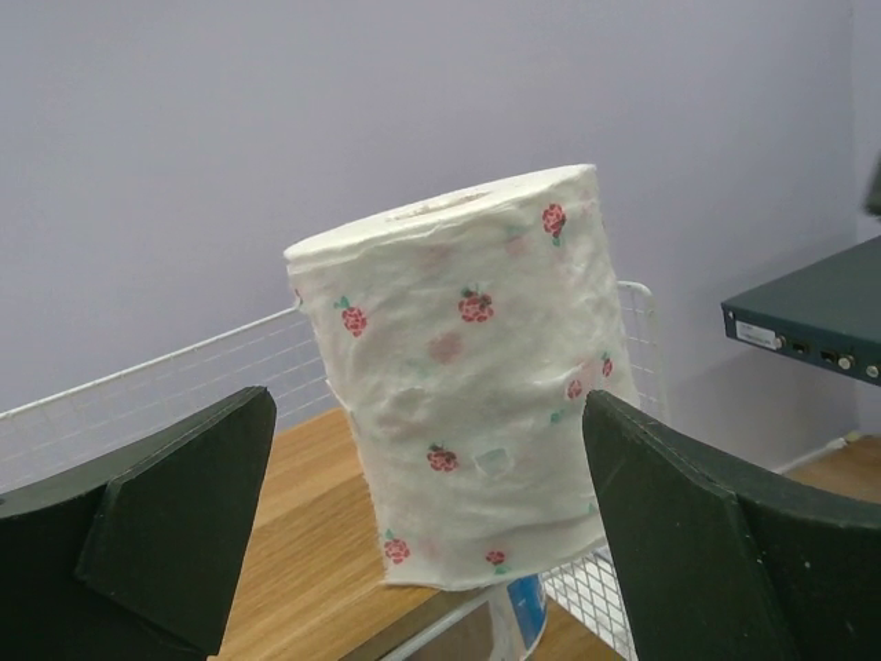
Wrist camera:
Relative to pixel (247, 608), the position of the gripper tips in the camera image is higher.
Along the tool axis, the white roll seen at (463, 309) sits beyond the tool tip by 0.6 inches.
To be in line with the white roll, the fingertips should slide 0.4 inches right.
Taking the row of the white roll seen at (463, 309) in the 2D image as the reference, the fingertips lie below it.
